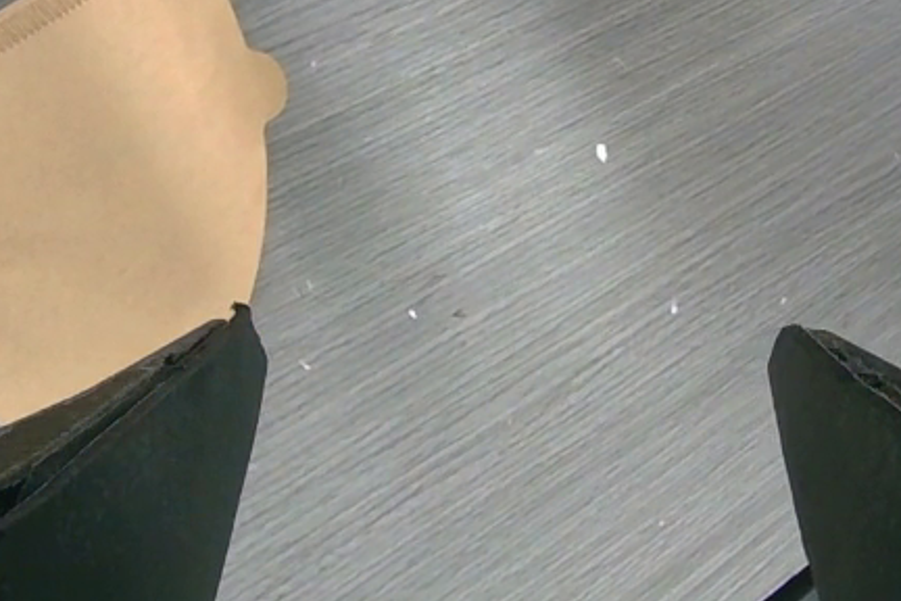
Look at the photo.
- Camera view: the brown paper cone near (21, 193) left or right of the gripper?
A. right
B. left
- B. left
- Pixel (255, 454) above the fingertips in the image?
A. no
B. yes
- A. no
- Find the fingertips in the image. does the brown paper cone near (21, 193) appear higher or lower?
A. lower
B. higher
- B. higher
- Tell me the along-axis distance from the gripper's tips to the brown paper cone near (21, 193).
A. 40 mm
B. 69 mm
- B. 69 mm
